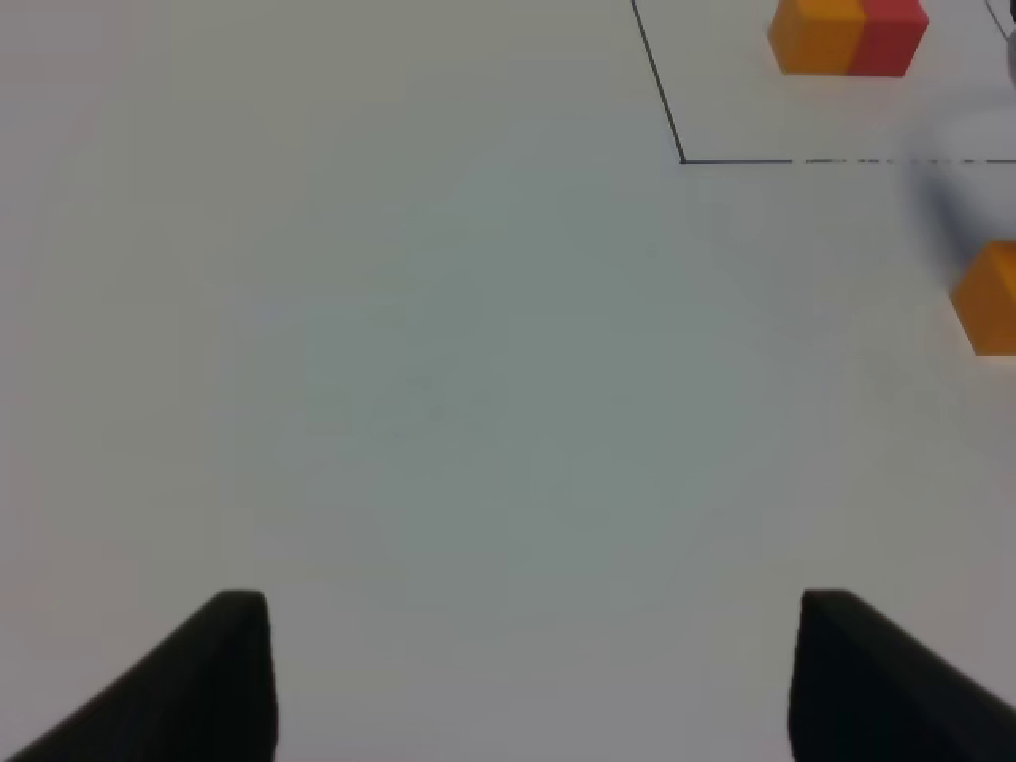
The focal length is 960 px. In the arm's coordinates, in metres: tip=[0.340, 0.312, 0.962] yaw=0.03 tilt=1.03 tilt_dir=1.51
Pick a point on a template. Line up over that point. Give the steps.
Template: at (731, 119)
Going straight down, the gripper lands: below the picture
Gap right in the picture ≈ 0.129 m
Gap up in the picture ≈ 0.328 m
Picture right, in the arm's axes = (cos(yaw), sin(yaw)) = (cos(0.03), sin(0.03)) = (1.000, 0.030)
Picture up, in the arm's axes = (-sin(yaw), cos(yaw)) = (-0.030, 1.000)
Move = gap right × picture right + gap up × picture up = 0.129 × (1.000, 0.030) + 0.328 × (-0.030, 1.000) = (0.119, 0.332) m
Goal = tip + move = (0.340, 0.312) + (0.119, 0.332) = (0.459, 0.644) m
Length of the move = √(0.119² + 0.332²) = 0.353 m
Lined up already (within 0.02 m)? 0.353 ≥ 0.02, so no
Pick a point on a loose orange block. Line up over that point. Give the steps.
Loose orange block: at (988, 296)
Going straight down, the gripper lands: below the picture
Gap right in the picture ≈ 0.205 m
Gap up in the picture ≈ 0.201 m
Picture right, in the arm's axes = (cos(yaw), sin(yaw)) = (cos(0.03), sin(0.03)) = (1.000, 0.030)
Picture up, in the arm's axes = (-sin(yaw), cos(yaw)) = (-0.030, 1.000)
Move = gap right × picture right + gap up × picture up = 0.205 × (1.000, 0.030) + 0.201 × (-0.030, 1.000) = (0.199, 0.207) m
Goal = tip + move = (0.340, 0.312) + (0.199, 0.207) = (0.539, 0.519) m
Length of the move = √(0.199² + 0.207²) = 0.287 m
Lined up already (within 0.02 m)? 0.287 ≥ 0.02, so no
